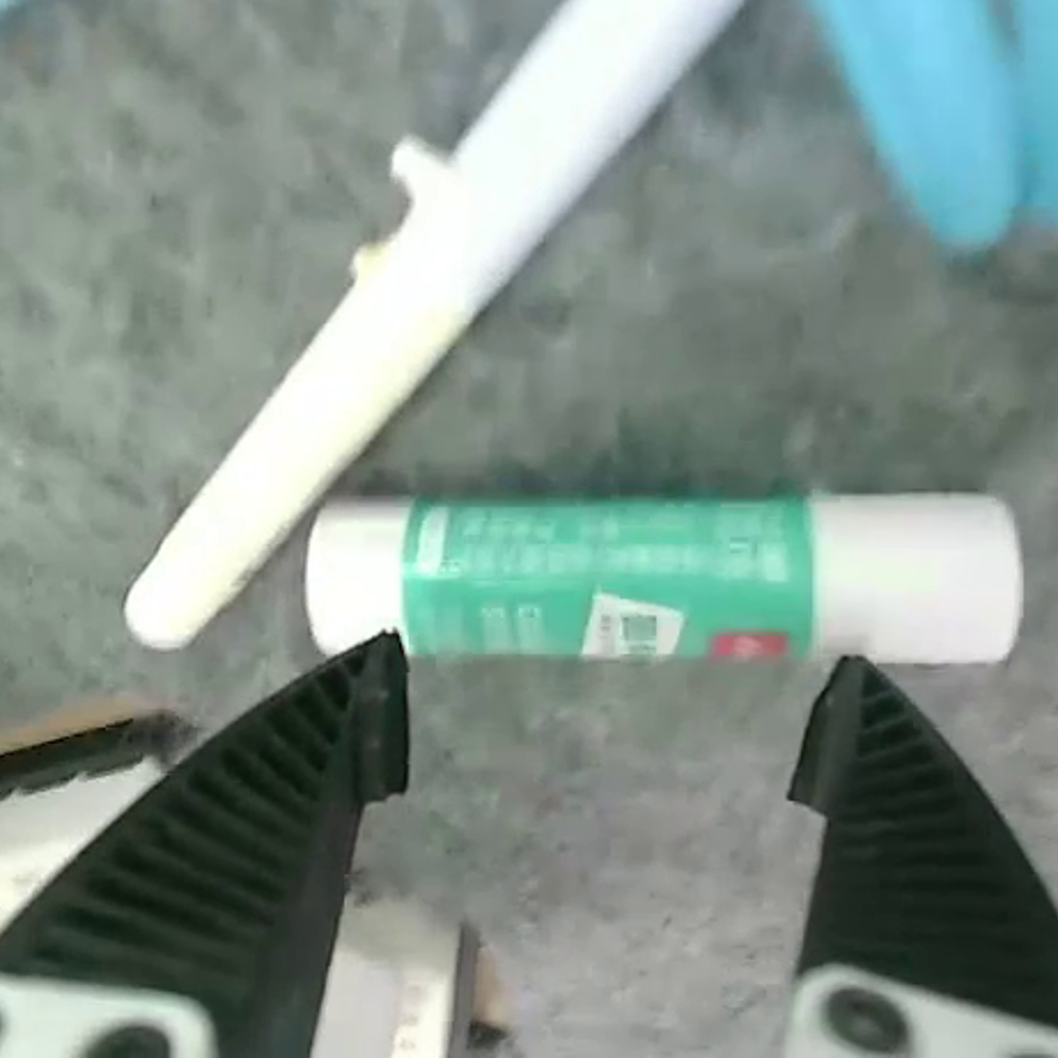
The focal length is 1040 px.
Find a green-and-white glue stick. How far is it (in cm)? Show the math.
Location: (657, 574)
Edges: (306, 579), (1022, 579)
Apparent size = 1022 - 306 = 716 px
Physical size ≈ 9.3 cm
Distance = focal length × physical size / apparent size = 1040 × 9.3 / 716 = 13.5 cm
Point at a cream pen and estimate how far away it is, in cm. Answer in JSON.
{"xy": [428, 301], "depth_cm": 12.0}
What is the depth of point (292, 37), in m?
0.112
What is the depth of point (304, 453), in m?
0.134
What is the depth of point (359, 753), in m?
0.119
